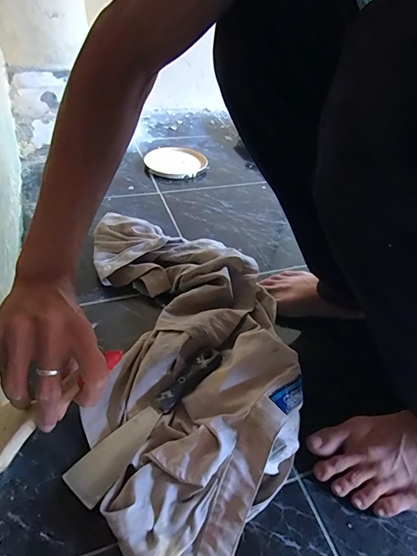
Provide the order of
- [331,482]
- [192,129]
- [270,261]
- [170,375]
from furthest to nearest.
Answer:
[192,129] > [270,261] > [170,375] > [331,482]

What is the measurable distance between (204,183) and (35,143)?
1.287ft

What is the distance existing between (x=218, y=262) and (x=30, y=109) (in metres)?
0.62

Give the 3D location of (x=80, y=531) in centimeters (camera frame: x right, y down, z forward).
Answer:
(-11.4, 22.6, 32.5)

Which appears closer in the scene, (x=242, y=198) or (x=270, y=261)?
(x=270, y=261)

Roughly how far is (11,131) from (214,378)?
2.400 ft

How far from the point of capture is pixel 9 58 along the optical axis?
0.78 metres

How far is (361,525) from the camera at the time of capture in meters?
0.35

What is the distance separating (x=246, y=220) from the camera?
73.0 centimetres

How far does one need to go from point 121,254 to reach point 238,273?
186 millimetres

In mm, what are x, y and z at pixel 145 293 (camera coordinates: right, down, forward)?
(-96, 24, 552)

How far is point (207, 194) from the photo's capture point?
2.591ft

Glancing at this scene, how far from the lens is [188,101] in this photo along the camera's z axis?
3.847ft

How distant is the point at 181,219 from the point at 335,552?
1.803 ft

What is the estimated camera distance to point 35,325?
0.950 feet

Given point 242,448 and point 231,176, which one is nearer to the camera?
point 242,448

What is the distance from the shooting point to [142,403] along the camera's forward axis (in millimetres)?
410

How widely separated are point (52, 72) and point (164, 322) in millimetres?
699

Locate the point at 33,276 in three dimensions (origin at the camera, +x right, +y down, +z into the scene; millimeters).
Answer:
(-159, -1, 331)

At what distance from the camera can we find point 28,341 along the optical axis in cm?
28.8

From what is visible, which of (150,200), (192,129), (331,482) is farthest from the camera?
(192,129)

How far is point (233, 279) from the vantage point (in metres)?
0.51

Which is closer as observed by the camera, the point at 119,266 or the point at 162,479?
the point at 162,479
